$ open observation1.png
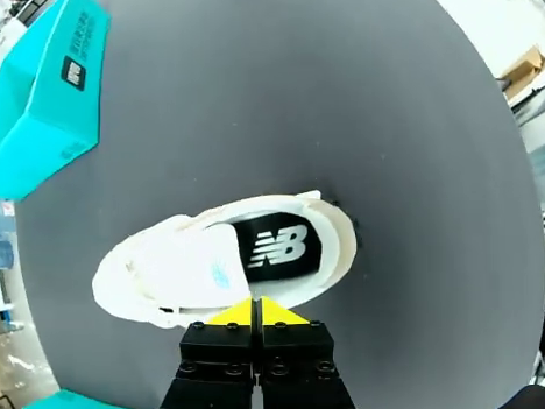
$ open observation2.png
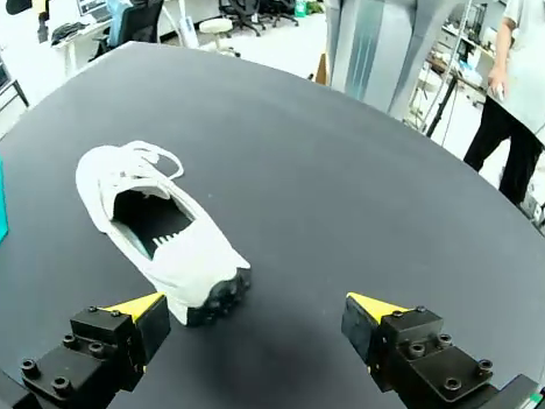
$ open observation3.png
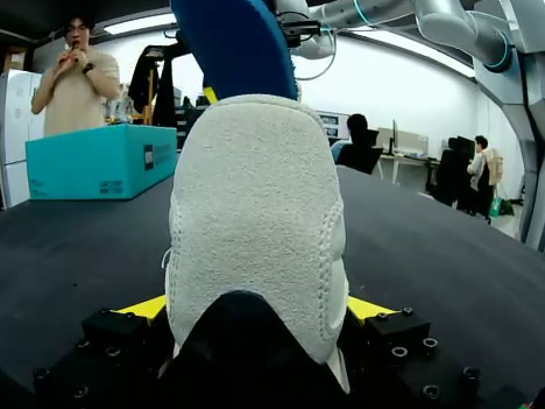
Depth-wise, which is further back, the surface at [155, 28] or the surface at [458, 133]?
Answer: surface at [458, 133]
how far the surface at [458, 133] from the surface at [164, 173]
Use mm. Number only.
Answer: 4809
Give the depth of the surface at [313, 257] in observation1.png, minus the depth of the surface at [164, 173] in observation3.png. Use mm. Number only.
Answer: -396
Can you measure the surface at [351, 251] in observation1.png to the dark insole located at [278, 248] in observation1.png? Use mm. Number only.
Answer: 77
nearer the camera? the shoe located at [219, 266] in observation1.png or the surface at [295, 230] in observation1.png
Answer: shoe located at [219, 266] in observation1.png
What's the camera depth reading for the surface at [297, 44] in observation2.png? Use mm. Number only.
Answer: 2648
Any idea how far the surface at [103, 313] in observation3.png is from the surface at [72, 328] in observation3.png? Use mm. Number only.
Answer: 89
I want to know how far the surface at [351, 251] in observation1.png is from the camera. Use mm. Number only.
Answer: 154
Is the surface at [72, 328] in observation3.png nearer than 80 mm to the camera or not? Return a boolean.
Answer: false
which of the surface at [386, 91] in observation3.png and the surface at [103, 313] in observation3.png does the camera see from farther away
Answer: surface at [386, 91] in observation3.png
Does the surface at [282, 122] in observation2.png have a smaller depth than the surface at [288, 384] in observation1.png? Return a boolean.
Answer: false
